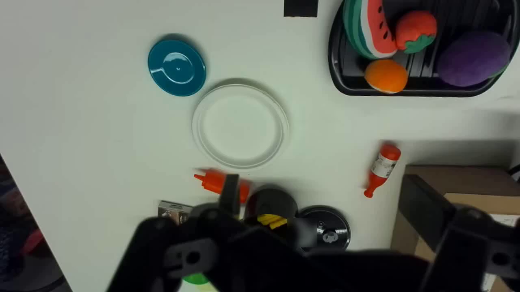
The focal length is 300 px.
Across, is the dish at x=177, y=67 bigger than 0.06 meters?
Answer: Yes.
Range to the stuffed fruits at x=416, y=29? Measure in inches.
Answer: The stuffed fruits at x=416, y=29 sits about 15.7 inches away.
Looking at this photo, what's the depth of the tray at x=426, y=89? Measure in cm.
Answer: Roughly 46.0 centimeters.
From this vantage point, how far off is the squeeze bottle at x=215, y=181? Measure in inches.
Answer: It's 23.3 inches away.
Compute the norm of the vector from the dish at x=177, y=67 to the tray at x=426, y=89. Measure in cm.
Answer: Around 40.1 centimeters, point to point.
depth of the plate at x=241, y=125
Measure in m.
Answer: 0.551 meters or so.
